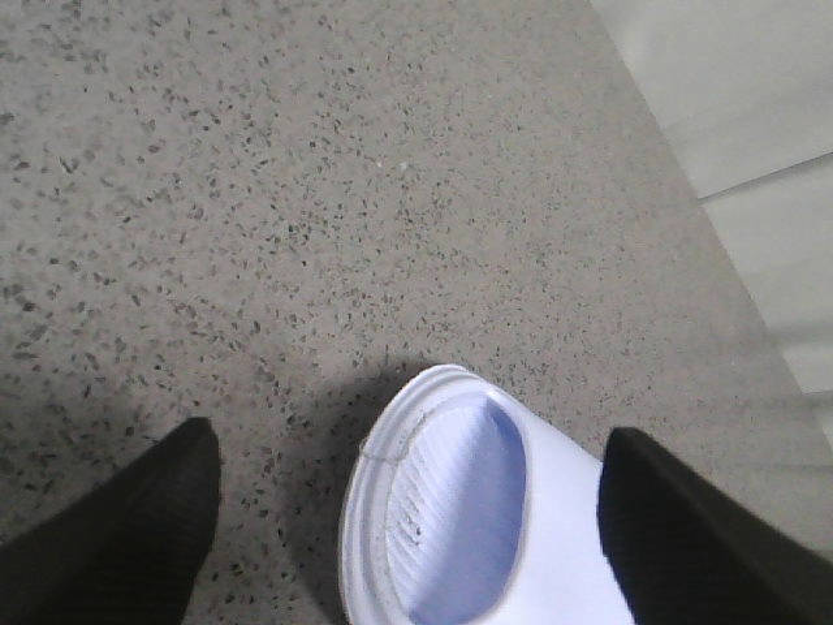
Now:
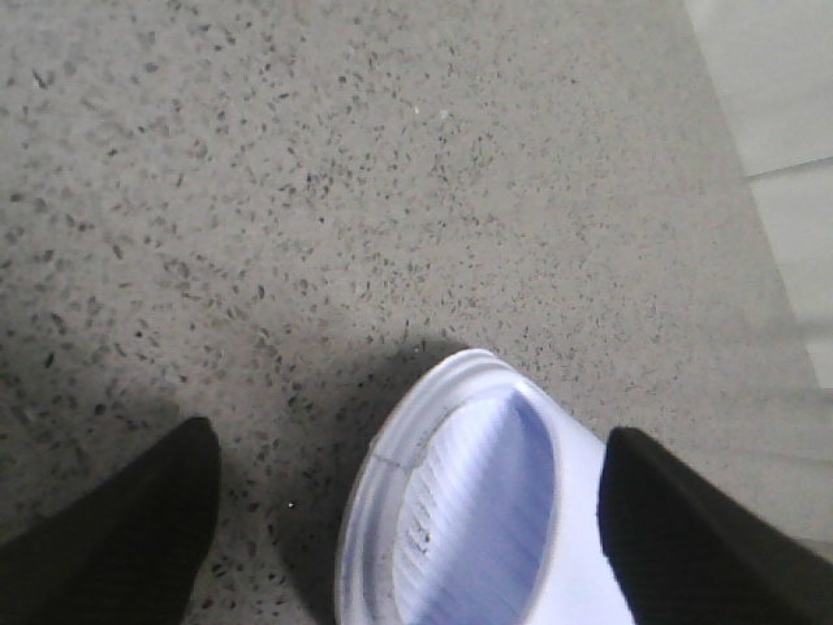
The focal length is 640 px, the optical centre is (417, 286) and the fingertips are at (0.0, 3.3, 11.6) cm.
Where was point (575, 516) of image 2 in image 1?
[548, 505]
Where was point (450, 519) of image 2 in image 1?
[439, 516]
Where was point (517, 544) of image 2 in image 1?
[499, 536]
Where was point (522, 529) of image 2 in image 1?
[503, 521]
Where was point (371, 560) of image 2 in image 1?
[367, 542]
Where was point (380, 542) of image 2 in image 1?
[374, 526]
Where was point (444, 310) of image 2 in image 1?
[420, 335]
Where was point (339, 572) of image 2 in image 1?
[341, 559]
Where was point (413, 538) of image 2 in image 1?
[405, 529]
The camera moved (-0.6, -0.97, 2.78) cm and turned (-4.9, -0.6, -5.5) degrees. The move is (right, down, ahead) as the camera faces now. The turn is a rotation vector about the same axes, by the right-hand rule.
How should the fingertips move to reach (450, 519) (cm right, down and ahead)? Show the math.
In image 1: (439, 516)
Lens distortion: small
With the camera's turn undone = (439, 516) rotated by (4.9, 0.6, 5.5) degrees = (426, 457)
Disparity in y = 457 - 519 = -62 px
Pixels from centre = 457 - 286 = 171 px
Depth = (focal length * move down - pixels from centre * move ahead) / disparity = (640 * (-0.97) - 171 * 2.78) / (-62) = (-620.8 - 475.38) / (-62) = -1096.18 / (-62) = 17.7 cm
Right of the camera = (x - centre x) * depth / focal length = (450 - 417) * 17.7 / 640 = 0.9 cm
Down from the camera = (y - centre y) * depth / focal length = (519 - 286) * 17.7 / 640 = 6.4 cm
From the fingertips = (right, down, depth) - fingertips = (0.9, 6.4, 17.7) - (0.0, 3.3, 11.6) = (0.9, 3.1, 6.1) cm
Between the fingers? no
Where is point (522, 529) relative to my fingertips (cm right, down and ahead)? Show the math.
In image 1: (503, 521)
Lens distortion: small
With the camera's turn undone = (503, 521) rotated by (4.9, 0.6, 5.5) degrees = (488, 468)
Disparity in y = 468 - 529 = -61 px
Pixels from centre = 468 - 286 = 182 px
Depth = (focal length * move down - pixels from centre * move ahead) / disparity = (640 * (-0.97) - 182 * 2.78) / (-61) = (-620.8 - 505.96) / (-61) = -1126.76 / (-61) = 18.5 cm
Right of the camera = (x - centre x) * depth / focal length = (522 - 417) * 18.5 / 640 = 3.0 cm
Down from the camera = (y - centre y) * depth / focal length = (529 - 286) * 18.5 / 640 = 7.0 cm
From the fingertips = (right, down, depth) - fingertips = (3.0, 7.0, 18.5) - (0.0, 3.3, 11.6) = (3.0, 3.7, 6.9) cm
Between the fingers? no
